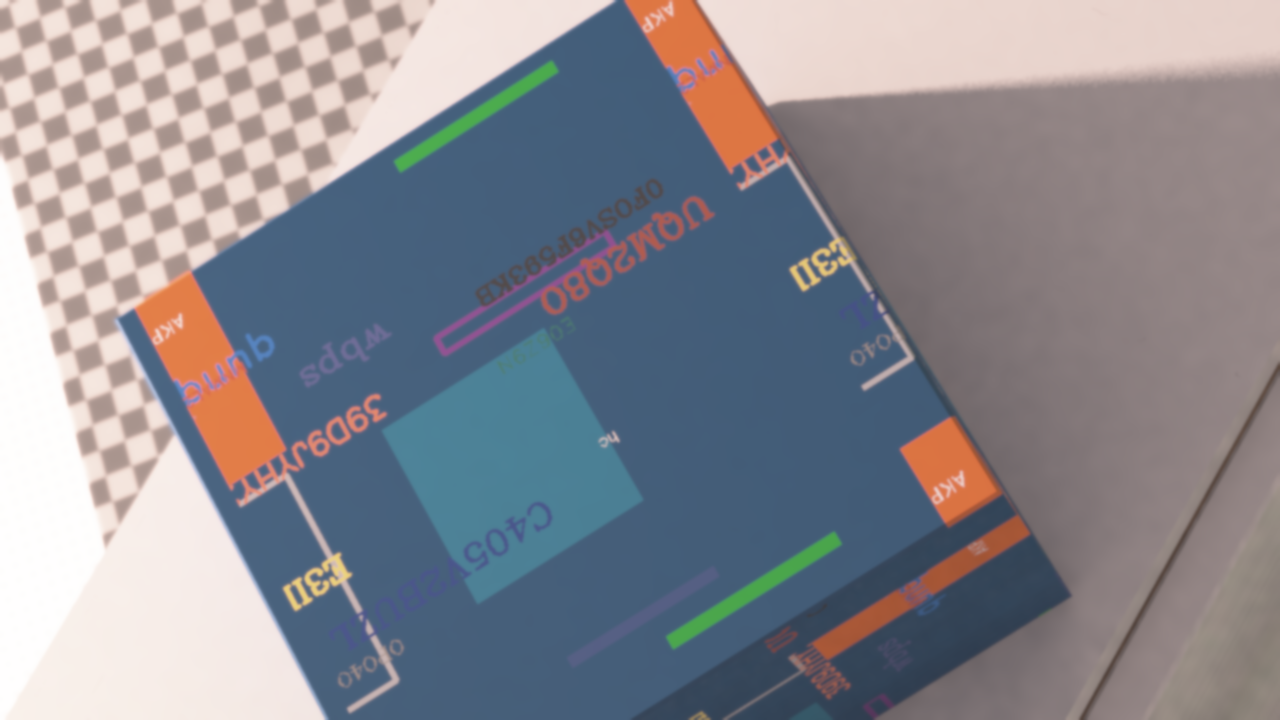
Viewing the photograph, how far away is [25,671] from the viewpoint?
2.211 m

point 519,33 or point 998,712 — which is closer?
point 998,712

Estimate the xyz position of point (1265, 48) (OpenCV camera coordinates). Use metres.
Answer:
(0.133, -0.066, 0.883)

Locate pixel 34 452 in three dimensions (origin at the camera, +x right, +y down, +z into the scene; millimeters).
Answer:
(-328, 50, 2250)

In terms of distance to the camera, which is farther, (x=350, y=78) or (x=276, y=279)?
(x=350, y=78)

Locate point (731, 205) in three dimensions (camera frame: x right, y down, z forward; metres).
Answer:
(0.018, -0.030, 0.818)

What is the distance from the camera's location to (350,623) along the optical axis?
0.813m

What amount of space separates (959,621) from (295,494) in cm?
13.6

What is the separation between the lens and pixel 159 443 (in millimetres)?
1495

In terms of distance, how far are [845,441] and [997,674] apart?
84 mm

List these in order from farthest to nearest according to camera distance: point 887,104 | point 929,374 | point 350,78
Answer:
point 350,78, point 887,104, point 929,374

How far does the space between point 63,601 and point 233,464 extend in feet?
4.627

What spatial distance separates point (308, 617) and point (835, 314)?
0.392ft

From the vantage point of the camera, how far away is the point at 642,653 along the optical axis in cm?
79.5

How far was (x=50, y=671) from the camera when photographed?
3.000 feet

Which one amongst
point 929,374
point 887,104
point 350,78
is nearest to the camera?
point 929,374

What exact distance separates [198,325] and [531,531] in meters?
0.086

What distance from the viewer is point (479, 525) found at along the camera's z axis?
2.664ft

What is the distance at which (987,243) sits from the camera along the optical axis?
0.886 metres

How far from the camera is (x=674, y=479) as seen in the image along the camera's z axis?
804 mm

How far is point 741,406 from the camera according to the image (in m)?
0.805

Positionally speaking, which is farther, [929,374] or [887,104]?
[887,104]

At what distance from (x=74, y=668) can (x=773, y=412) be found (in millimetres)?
195
